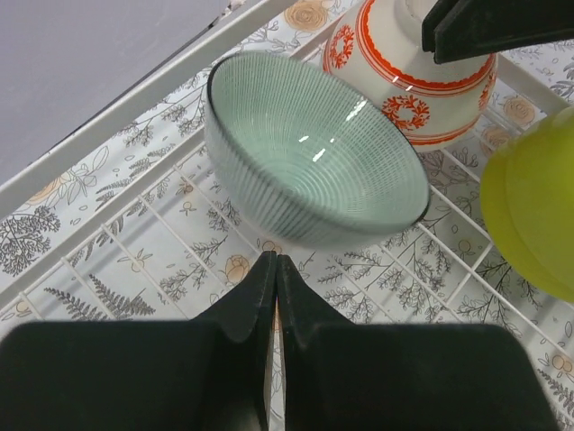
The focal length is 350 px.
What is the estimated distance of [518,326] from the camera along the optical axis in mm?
240

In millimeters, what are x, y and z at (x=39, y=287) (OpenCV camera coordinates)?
(-159, 46, 221)

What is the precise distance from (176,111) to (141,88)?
12.3 centimetres

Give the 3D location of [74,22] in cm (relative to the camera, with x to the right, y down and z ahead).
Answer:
(-14.0, -12.7, 22.8)

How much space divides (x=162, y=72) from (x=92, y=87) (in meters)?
0.148

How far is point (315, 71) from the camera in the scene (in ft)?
0.652

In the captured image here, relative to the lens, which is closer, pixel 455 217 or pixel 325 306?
pixel 325 306

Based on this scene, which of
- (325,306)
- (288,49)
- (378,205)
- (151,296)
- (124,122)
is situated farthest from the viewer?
(288,49)

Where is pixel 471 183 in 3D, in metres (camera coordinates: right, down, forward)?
(0.143, -0.025, 0.274)

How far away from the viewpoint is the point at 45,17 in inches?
8.34

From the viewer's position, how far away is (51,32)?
22.0 centimetres

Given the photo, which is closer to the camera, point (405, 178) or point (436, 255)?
point (405, 178)

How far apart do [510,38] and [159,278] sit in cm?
22.1

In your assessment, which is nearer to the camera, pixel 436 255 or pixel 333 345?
pixel 333 345

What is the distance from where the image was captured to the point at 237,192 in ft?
0.463

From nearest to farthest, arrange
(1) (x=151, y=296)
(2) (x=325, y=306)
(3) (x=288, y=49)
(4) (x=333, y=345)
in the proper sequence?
1. (4) (x=333, y=345)
2. (2) (x=325, y=306)
3. (1) (x=151, y=296)
4. (3) (x=288, y=49)

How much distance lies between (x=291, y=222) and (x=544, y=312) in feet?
0.715

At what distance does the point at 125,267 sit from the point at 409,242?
196 mm

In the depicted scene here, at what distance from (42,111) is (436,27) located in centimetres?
25.8

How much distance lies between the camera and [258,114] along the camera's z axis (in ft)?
0.621

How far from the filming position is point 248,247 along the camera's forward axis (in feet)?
0.795

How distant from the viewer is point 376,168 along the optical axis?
0.630 ft

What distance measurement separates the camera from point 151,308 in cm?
22.3
